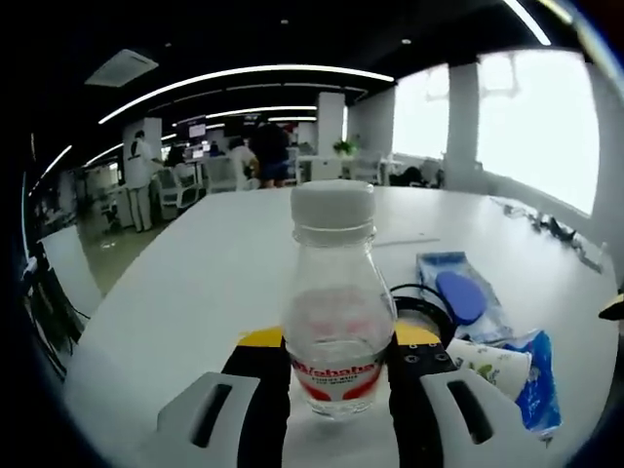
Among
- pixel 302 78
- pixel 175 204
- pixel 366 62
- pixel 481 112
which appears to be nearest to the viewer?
pixel 481 112

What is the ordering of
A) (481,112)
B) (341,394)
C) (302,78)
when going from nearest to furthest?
(341,394) < (481,112) < (302,78)

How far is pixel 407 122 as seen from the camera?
3.457m

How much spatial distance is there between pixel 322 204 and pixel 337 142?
3.833 m

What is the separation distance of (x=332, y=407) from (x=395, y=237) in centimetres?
40.0

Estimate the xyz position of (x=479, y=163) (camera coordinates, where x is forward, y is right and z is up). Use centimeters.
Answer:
(126.3, 116.3, 60.8)

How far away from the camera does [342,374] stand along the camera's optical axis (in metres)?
0.080

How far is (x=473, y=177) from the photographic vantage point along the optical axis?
4.129 ft

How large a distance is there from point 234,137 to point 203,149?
0.642 metres

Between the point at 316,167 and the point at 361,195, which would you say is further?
the point at 316,167

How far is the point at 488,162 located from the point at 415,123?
5.973 ft

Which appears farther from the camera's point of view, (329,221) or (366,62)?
(366,62)

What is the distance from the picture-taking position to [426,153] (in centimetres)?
314.7

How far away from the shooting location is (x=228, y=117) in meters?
2.465

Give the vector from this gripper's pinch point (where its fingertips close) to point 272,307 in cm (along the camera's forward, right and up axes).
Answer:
(12.7, -7.6, -3.7)

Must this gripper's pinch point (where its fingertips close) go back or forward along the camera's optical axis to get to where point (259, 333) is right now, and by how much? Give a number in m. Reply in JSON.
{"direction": "back", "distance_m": 0.030}

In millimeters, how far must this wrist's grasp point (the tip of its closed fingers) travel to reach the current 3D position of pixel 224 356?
143

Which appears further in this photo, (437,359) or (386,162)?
(386,162)

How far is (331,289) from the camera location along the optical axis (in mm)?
77

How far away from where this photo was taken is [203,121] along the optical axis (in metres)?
2.355

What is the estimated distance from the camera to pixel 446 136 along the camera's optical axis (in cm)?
260.3

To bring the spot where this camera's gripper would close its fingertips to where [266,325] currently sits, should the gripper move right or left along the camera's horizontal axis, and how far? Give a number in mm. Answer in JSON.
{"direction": "left", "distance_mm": 76}

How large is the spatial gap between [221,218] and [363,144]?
222.38 inches

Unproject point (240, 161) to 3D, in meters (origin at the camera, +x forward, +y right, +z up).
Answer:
(2.161, -1.099, 0.932)

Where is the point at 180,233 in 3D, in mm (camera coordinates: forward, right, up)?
(445, -407, 17)

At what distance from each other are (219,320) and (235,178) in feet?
7.708

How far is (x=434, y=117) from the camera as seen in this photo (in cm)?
272.9
